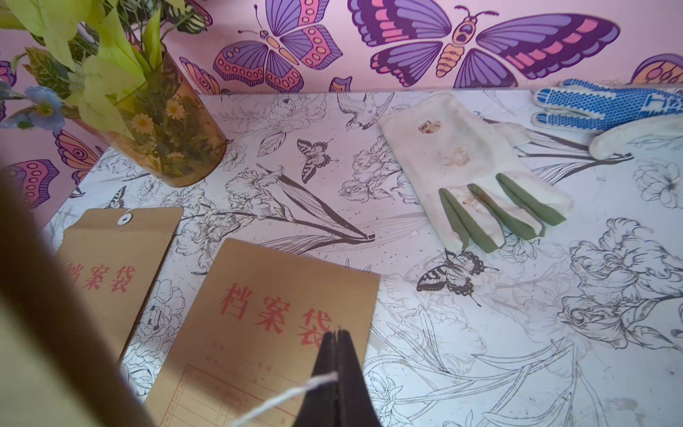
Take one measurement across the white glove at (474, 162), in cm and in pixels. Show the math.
True span: about 23.3 cm
Edges: (437, 94), (511, 230)
Span in the image = sqrt((511 - 437)^2 + (230 - 94)^2) = 155 px
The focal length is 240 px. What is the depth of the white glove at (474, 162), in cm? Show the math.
Depth = focal length * true span / span in the image = 240 * 23.3 / 155 = 36.1 cm
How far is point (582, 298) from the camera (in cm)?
24.6
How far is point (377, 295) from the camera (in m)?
0.288
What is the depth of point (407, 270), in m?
0.295
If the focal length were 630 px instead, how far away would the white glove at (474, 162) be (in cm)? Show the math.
Depth = focal length * true span / span in the image = 630 * 23.3 / 155 = 94.7 cm
